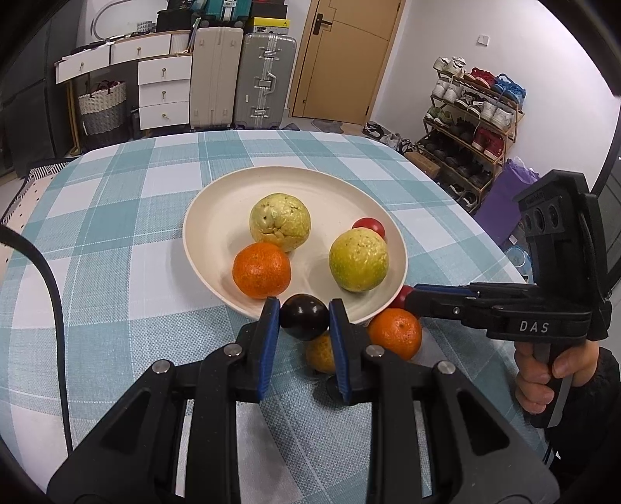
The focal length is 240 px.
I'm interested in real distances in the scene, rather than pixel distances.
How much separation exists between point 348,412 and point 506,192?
1.549 m

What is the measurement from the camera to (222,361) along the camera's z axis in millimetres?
73

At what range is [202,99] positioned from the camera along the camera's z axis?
123.3cm

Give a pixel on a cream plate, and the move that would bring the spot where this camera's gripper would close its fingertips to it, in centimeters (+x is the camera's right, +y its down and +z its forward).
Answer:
[217,217], offset (-8.1, -5.9, 8.5)

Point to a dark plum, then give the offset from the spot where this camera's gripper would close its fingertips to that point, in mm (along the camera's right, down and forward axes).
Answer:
[304, 316], offset (0, 1, -18)

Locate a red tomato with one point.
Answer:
[370, 226]

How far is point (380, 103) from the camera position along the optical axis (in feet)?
7.182

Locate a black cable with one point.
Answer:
[57,309]

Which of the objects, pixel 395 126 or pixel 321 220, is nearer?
pixel 321 220

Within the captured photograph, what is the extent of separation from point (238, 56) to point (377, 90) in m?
1.632

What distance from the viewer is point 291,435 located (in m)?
0.109

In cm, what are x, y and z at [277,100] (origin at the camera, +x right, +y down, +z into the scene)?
(-17.6, -96.6, 140.6)

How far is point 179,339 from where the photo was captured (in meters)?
0.137

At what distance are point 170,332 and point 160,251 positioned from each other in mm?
78

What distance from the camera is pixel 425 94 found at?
1643mm

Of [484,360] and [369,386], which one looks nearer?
[369,386]

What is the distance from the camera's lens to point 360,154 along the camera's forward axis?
43.0 centimetres

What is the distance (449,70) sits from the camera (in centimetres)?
108.9

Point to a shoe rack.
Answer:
(470, 128)

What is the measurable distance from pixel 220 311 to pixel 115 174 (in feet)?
0.865

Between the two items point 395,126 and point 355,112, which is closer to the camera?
point 395,126

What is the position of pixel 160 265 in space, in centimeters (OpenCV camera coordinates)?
(-12.0, 1.9, 17.3)

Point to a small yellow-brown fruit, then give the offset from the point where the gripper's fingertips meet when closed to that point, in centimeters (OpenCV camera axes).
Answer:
(321, 354), offset (1.1, 3.1, 0.0)
